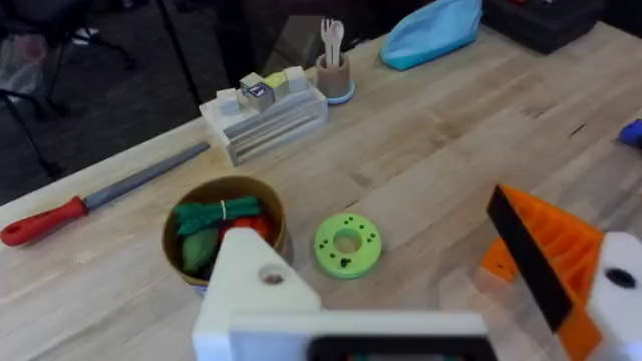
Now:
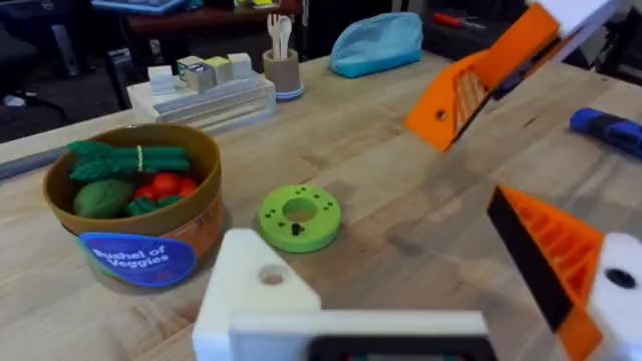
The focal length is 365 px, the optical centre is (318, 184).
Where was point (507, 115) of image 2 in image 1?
[555, 120]
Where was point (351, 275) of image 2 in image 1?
[387, 300]
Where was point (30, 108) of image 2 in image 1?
[94, 46]
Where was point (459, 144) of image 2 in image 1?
[499, 159]
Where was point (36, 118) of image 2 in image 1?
[101, 57]
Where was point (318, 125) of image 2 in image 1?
[366, 136]
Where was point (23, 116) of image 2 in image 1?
[90, 56]
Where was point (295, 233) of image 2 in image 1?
[343, 265]
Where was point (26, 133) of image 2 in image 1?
[96, 75]
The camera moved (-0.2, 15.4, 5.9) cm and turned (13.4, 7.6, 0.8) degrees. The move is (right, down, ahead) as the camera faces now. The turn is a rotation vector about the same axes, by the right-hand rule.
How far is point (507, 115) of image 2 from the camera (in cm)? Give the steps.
In image 1: (555, 120)
Lens distortion: small
Corrected for the turn = (555, 120) rotated by (-13.4, -7.6, -0.8) degrees = (488, 205)
Disparity in y = 205 − 115 = 90 px
Pixels from centre = 205 − 184 = 21 px
Depth = (focal length × move down − pixels from centre × move ahead) ÷ disparity = (365 × 15.4 − 21 × 5.9) ÷ 90 = (5621 − 123.9) ÷ 90 = 5497.1 ÷ 90 = 61.1 cm
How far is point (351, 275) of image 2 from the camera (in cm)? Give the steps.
In image 1: (387, 300)
Lens distortion: small
Corrected for the turn = (387, 300) rotated by (-13.4, -7.6, -0.8) degrees = (345, 400)
Disparity in y = 400 − 275 = 125 px
Pixels from centre = 400 − 184 = 216 px
Depth = (focal length × move down − pixels from centre × move ahead) ÷ disparity = (365 × 15.4 − 216 × 5.9) ÷ 125 = (5621 − 1274.4) ÷ 125 = 4346.6 ÷ 125 = 34.8 cm
